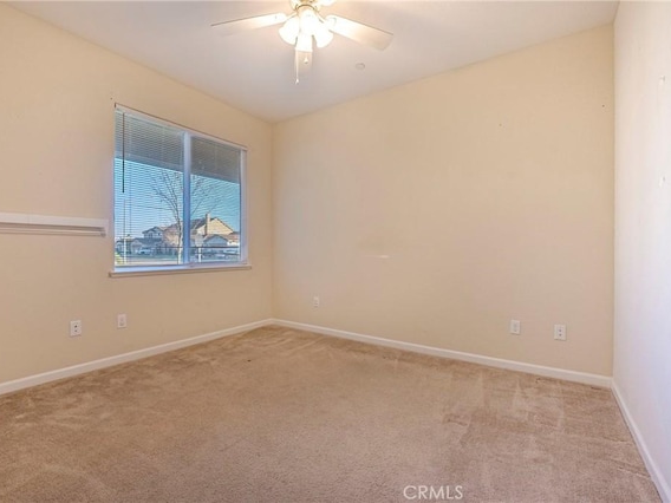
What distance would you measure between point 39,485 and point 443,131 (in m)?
3.31

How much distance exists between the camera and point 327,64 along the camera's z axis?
2.85 m

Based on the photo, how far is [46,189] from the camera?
245cm

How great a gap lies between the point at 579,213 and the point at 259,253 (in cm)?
319

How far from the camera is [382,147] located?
10.9ft

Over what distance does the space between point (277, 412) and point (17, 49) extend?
2907 mm

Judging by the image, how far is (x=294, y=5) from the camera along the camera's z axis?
203 centimetres

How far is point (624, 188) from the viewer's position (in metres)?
2.00

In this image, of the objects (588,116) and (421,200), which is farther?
(421,200)

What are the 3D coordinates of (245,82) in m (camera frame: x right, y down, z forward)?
(-0.84, -1.58, 3.18)

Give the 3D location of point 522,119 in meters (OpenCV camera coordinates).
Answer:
(1.45, -1.02, 2.57)

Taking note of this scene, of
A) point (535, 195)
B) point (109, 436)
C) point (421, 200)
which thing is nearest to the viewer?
point (109, 436)

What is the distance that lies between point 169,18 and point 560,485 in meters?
3.39

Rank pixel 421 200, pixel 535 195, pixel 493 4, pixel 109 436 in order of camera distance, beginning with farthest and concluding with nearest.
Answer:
pixel 421 200, pixel 535 195, pixel 493 4, pixel 109 436

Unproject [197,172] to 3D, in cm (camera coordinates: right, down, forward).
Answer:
(-141, -81, 353)

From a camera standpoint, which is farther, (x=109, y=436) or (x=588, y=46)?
(x=588, y=46)

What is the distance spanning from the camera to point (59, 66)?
8.19ft

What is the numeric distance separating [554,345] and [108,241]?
356cm

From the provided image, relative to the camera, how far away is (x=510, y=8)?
2141 mm

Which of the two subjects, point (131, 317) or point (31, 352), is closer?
point (31, 352)

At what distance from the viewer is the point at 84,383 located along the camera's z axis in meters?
2.42

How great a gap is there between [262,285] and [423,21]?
10.1 feet

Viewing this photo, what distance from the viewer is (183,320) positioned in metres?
3.32
